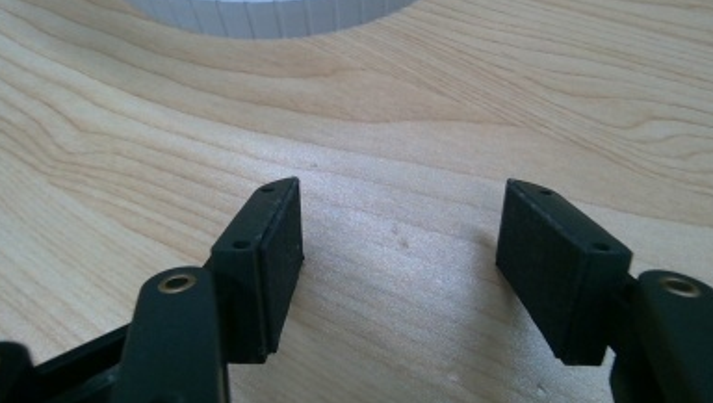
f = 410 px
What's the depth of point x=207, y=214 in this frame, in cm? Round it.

That's 12 cm.

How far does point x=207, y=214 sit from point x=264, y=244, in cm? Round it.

They're about 5 cm apart.

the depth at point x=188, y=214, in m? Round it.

0.12 m from the camera.

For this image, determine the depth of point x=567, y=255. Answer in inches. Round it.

Its depth is about 3 in.

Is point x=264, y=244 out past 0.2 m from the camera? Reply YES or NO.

NO

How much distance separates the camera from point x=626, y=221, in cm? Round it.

11 cm or so.

